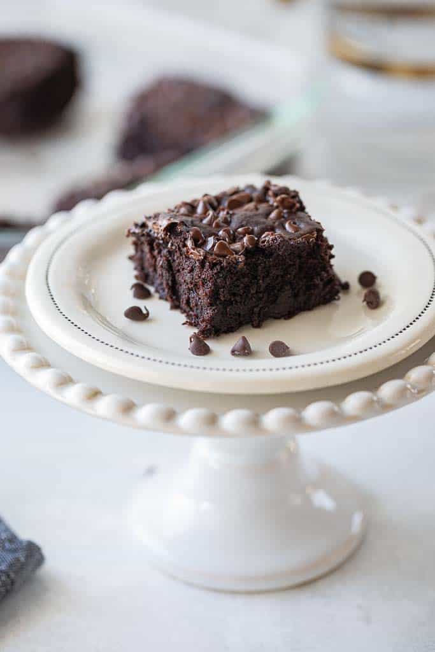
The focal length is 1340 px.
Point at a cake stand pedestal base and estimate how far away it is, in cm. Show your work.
Pixel: (248, 515)
Opposite edges: (129, 515), (363, 515)
Apparent size = 363 - 129 = 234 px
Physical size ≈ 9.7 cm
Distance from the camera = focal length × physical size / apparent size = 1340 × 9.7 / 234 = 55.5 cm
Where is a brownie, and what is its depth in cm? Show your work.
Pixel: (237, 257)
Opposite edges: (133, 255), (330, 260)
Apparent size = √((330 - 133)² + (260 - 255)²) = 197 px
Physical size ≈ 7.5 cm
Distance from the camera = focal length × physical size / apparent size = 1340 × 7.5 / 197 = 51.0 cm
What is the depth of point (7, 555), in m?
0.527
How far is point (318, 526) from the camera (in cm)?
55.7
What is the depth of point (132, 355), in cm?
47.2
